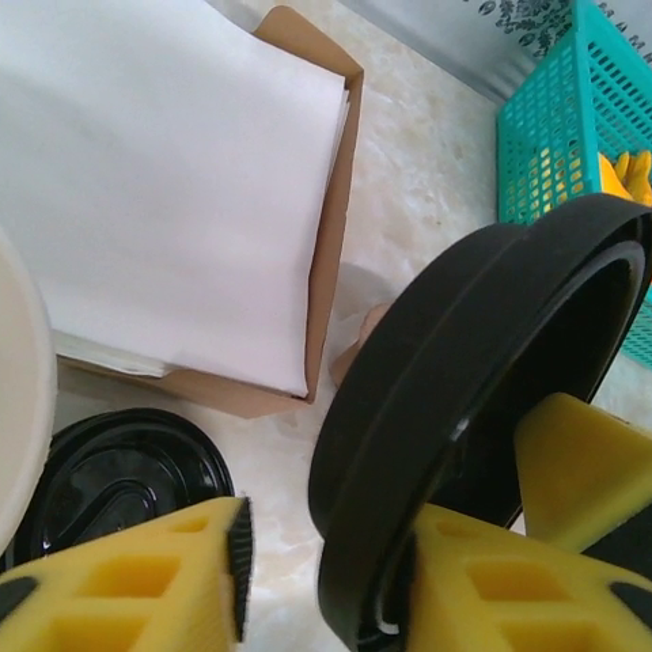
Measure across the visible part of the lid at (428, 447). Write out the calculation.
Physical size ~ 7.2 cm
Endpoints: (323, 614), (589, 195)
Size in pixels = sqrt((589 - 323)**2 + (614 - 195)**2) = 496 px
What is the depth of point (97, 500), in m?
0.205
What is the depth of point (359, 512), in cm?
6.6
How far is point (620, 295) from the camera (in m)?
0.103
